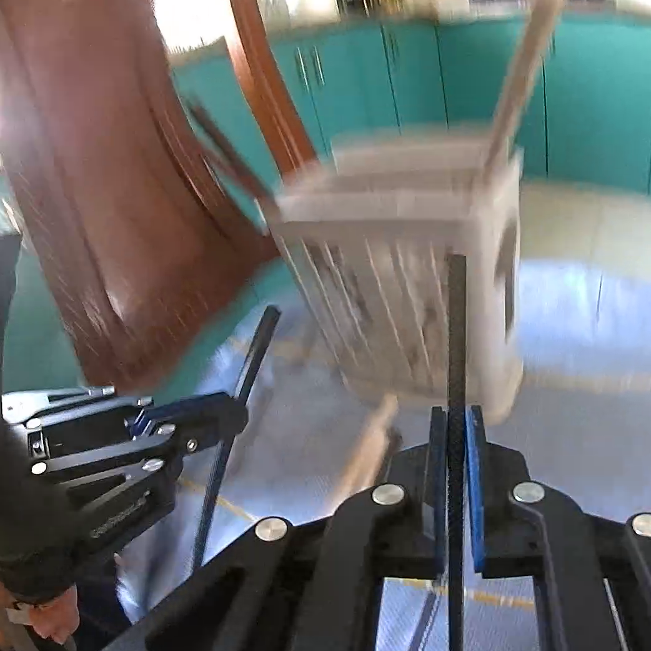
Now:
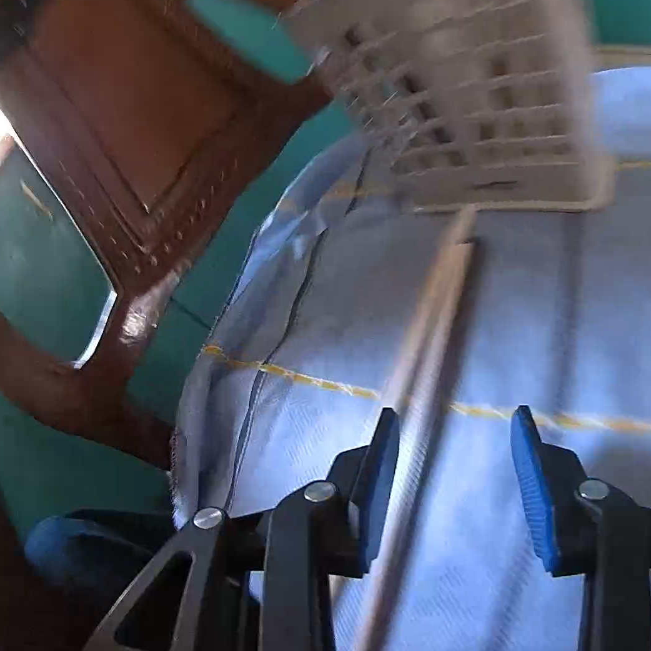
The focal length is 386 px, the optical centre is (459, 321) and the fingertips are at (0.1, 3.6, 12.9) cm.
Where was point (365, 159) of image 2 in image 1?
[313, 328]
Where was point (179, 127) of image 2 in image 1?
[162, 253]
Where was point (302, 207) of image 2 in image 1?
[251, 351]
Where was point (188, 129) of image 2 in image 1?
[170, 257]
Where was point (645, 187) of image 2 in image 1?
[543, 402]
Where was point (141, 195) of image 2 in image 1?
[122, 317]
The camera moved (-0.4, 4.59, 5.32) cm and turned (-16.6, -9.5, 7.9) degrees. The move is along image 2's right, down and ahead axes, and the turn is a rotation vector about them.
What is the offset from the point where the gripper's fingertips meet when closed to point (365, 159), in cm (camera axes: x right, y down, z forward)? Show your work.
In image 1: (313, 328)
Lens distortion: too large to triangulate
Estimated depth ≈ 28.8 cm
Right of the camera ≈ -7.6 cm
Down from the camera ≈ -13.3 cm
Offset = (right, down, depth) - fingertips = (-7.6, -13.3, 28.8) - (0.1, 3.6, 12.9) = (-7.7, -16.9, 15.9) cm
If I closed now, would that point be between the fingertips? no
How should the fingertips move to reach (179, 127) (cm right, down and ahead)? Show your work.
In image 1: (162, 253)
Lens distortion: too large to triangulate
Estimated depth ≈ 18.9 cm
Right of the camera ≈ -19.4 cm
Down from the camera ≈ -13.5 cm
Offset = (right, down, depth) - fingertips = (-19.4, -13.5, 18.9) - (0.1, 3.6, 12.9) = (-19.5, -17.1, 6.0) cm
If I closed now, would that point be between the fingertips? no
